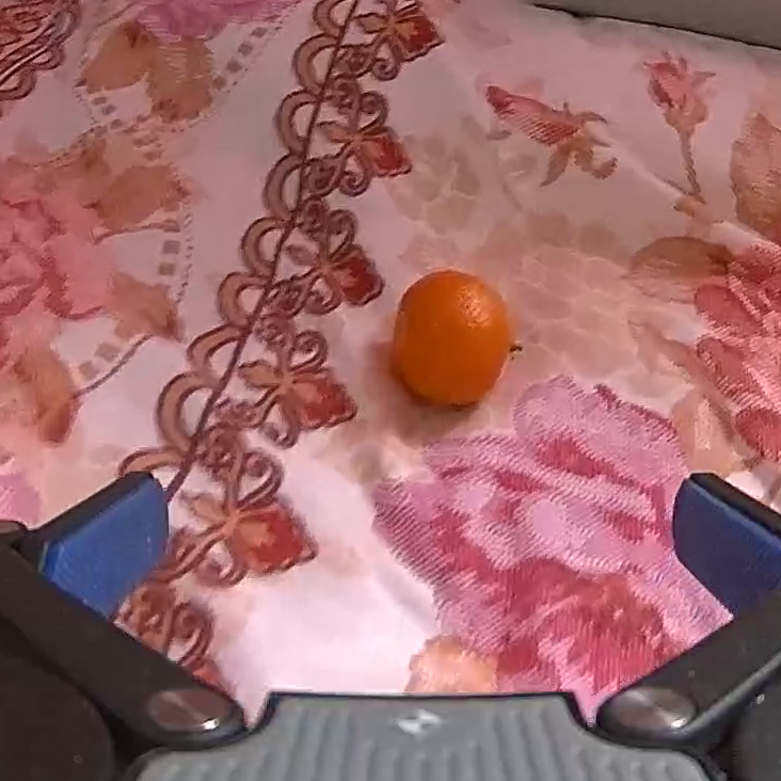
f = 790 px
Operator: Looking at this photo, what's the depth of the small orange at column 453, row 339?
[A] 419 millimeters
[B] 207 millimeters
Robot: B
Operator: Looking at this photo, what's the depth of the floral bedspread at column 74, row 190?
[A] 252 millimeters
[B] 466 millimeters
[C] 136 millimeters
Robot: A
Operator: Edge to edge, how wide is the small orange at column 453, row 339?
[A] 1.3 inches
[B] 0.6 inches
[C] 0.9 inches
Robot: A
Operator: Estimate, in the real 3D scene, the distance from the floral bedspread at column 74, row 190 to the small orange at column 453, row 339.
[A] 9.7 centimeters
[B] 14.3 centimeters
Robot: B
